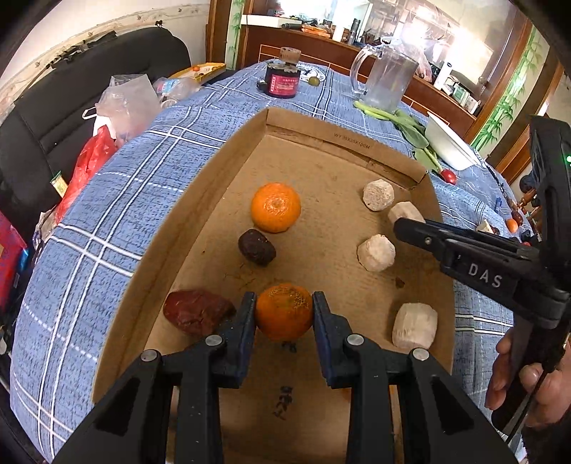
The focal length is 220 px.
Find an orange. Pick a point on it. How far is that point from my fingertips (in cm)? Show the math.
Where the fingertips would meet: at (284, 297), depth ≈ 13.1 cm
Orange: at (276, 205), depth ≈ 14.8 cm
Forward = object depth − fingertip depth = 14.8 − 13.1 = 1.7 cm
Right of the fingertips ≈ -0.5 cm
Down from the fingertips ≈ -5.9 cm
Straight-line distance = √(forward² + right² + down²) = √(1.7² + (-0.5)² + (-5.9)²) = 6.2 cm
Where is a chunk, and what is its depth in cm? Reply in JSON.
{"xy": [375, 253], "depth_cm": 15.6}
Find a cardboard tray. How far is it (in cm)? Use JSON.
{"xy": [326, 161], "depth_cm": 23.1}
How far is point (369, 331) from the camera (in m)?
0.141
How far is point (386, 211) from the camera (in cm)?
20.9
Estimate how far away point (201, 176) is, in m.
0.144
